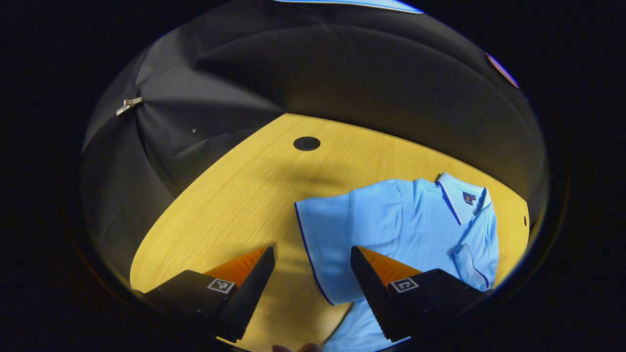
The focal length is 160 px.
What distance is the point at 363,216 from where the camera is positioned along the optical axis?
188 mm

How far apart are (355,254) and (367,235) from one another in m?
0.04

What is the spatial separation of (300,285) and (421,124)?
39.4 centimetres

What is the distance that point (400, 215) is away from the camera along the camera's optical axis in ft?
0.61

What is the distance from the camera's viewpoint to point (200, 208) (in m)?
0.19

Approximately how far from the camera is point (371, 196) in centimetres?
21.1

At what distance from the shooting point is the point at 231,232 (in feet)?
0.56

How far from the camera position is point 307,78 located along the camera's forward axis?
0.888 ft

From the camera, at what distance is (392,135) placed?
1.104 feet

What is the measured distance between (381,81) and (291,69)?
18.9 centimetres

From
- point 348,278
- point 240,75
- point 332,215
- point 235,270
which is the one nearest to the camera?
point 235,270

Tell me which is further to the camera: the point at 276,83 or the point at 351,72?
the point at 276,83

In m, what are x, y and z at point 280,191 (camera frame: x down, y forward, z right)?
(0.021, 0.219, -0.044)

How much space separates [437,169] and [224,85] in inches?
21.89

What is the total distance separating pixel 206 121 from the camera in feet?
1.18

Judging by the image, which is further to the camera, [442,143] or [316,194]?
[442,143]

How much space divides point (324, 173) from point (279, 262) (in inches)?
6.30

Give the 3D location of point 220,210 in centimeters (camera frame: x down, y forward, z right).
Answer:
(5.1, 19.3, -13.0)

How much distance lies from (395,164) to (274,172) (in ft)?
0.71

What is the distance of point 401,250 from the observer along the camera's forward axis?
14.8 cm

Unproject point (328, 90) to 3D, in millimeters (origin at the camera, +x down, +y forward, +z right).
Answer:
(-218, 288, 37)

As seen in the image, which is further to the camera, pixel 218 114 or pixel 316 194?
pixel 218 114

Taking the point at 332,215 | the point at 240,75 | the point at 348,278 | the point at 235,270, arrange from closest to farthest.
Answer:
the point at 235,270
the point at 348,278
the point at 332,215
the point at 240,75
